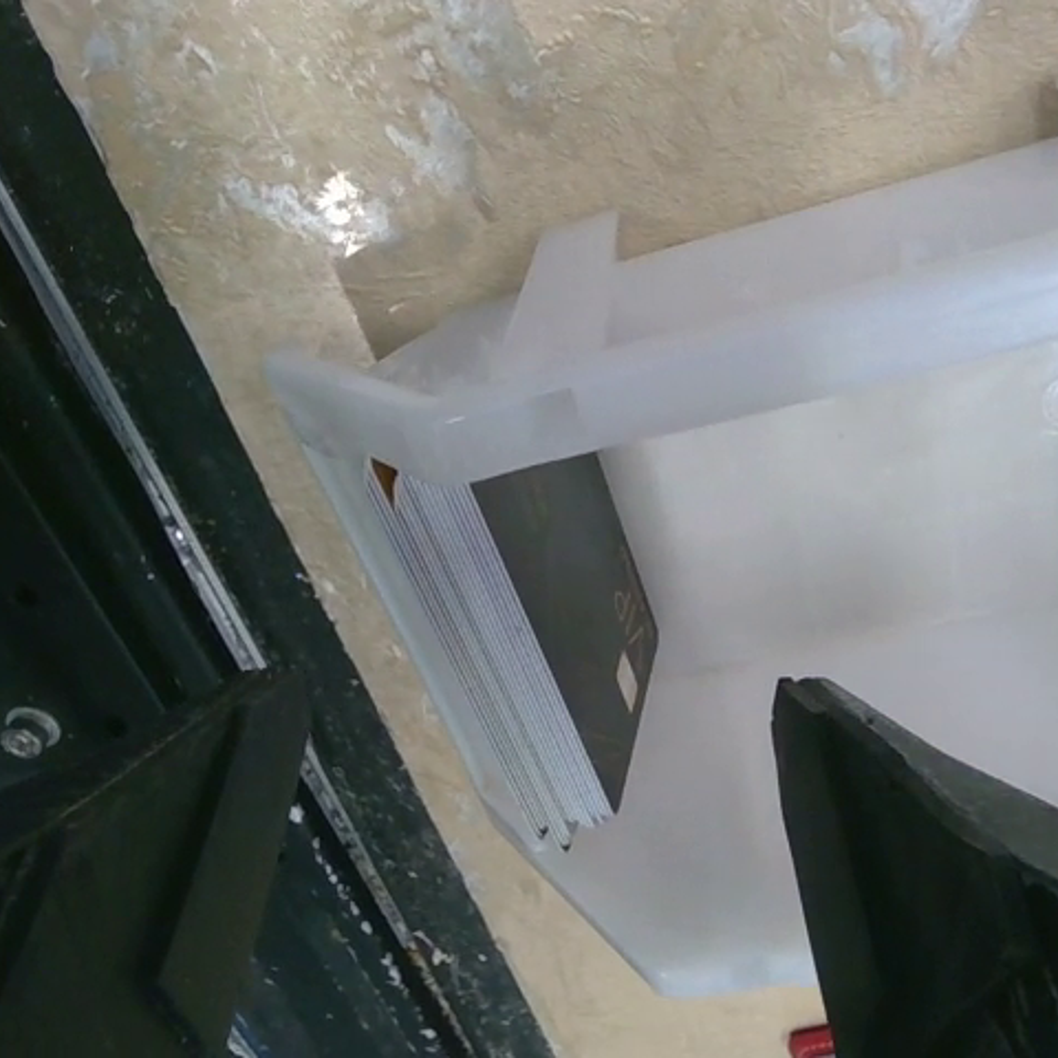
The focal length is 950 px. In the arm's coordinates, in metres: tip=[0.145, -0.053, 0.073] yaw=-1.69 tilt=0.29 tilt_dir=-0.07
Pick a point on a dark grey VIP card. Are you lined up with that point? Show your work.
Dark grey VIP card: pixel (547, 508)
Where the gripper would land: (540, 644)
Gap right in the image: about 0.000 m
Gap up in the image: about 0.013 m
Image right, in the arm's axes = (cos(yaw), sin(yaw)) = (cos(-1.69), sin(-1.69)) = (-0.119, -0.993)
Image up, in the arm's axes = (-sin(yaw), cos(yaw)) = (0.993, -0.119)
Move = gap right * image right + gap up * image up = 0.000 * (-0.119, -0.993) + 0.013 * (0.993, -0.119) = (0.013, -0.002) m
New position = tip + move = (0.145, -0.053) + (0.013, -0.002) = (0.158, -0.055) m
Length of the move = sqrt(0.013^2 + (-0.002)^2) = 0.013 m
Lined up (within 0.02 m)? 0.013 < 0.02, so yes
